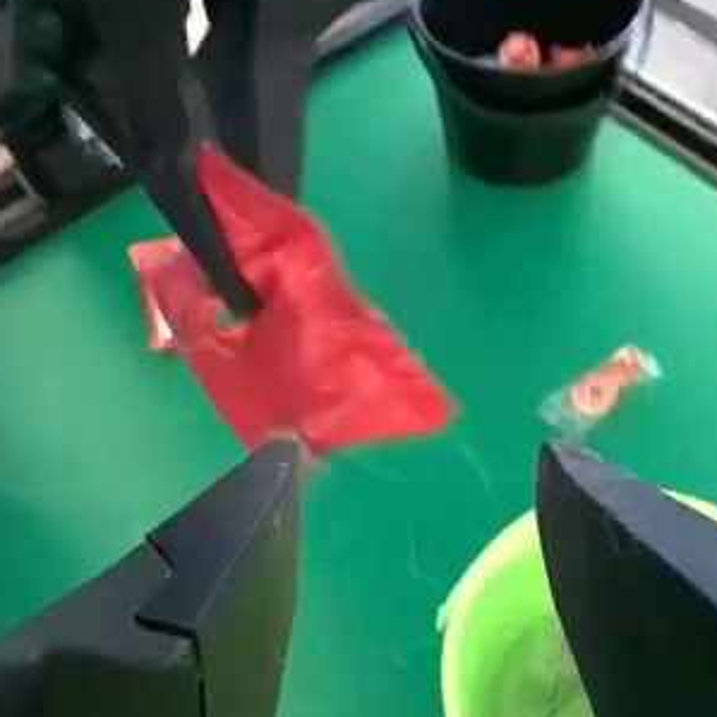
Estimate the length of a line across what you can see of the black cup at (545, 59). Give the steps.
True size ≈ 13.6 cm
Endpoints: (438, 92), (651, 28)
Size in pixels = √((651 − 438)² + (92 − 28)²) = 222 px
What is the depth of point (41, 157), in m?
0.556
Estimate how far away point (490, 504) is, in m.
0.438
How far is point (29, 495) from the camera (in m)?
0.474
